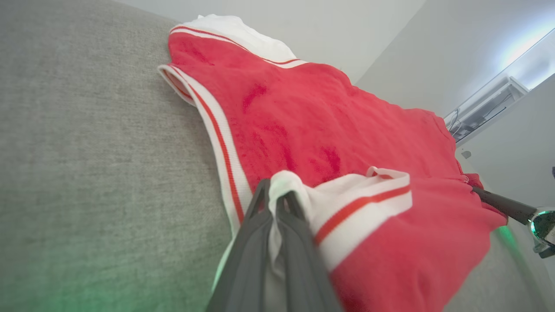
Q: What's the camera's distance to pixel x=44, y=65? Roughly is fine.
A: Pixel x=44, y=65 sits about 0.12 metres away.
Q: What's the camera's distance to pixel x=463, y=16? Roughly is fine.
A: Pixel x=463, y=16 sits about 0.54 metres away.
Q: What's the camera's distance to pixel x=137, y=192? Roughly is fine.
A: Pixel x=137, y=192 sits about 0.10 metres away.
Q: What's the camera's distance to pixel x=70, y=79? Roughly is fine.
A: Pixel x=70, y=79 sits about 0.12 metres away.
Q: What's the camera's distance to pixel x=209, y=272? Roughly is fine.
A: Pixel x=209, y=272 sits about 0.09 metres away.
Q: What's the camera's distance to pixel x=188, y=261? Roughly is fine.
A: Pixel x=188, y=261 sits about 0.09 metres away.
